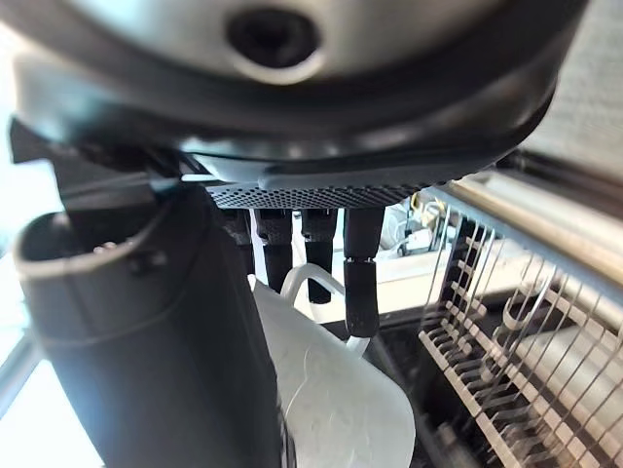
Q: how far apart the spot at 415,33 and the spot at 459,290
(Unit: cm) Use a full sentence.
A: The segment joining the spot at 415,33 and the spot at 459,290 has a length of 58.9 centimeters.
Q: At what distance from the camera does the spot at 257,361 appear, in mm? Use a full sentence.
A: The spot at 257,361 is at a depth of 66 millimeters.
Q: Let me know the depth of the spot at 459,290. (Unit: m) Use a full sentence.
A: Measured from the camera, the spot at 459,290 is 0.552 meters away.
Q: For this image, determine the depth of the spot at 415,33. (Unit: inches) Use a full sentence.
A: The spot at 415,33 is at a depth of 1.6 inches.
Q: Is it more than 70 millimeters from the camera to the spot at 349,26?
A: Nope
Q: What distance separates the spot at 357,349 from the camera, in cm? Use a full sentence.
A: From the viewpoint of this photo, the spot at 357,349 is 15.0 centimeters away.
